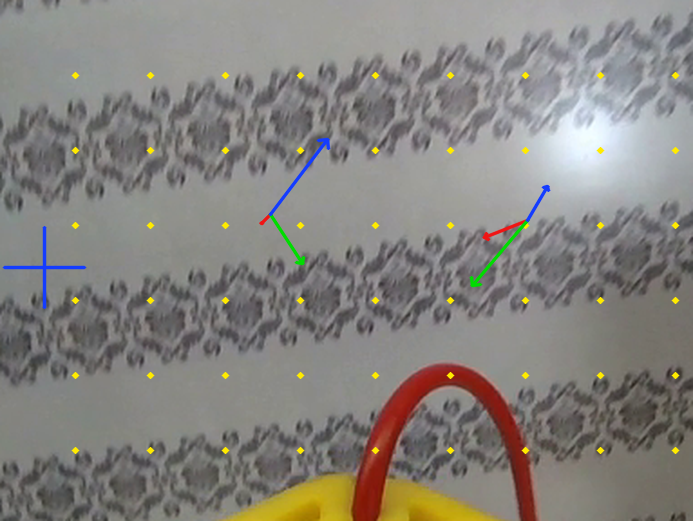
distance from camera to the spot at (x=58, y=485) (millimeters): 578
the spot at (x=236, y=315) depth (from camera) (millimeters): 545
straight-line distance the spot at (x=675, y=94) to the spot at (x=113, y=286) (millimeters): 437
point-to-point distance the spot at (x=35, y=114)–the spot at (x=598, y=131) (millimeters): 403
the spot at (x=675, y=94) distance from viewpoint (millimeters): 507
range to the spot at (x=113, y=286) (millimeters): 536
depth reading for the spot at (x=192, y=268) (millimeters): 535
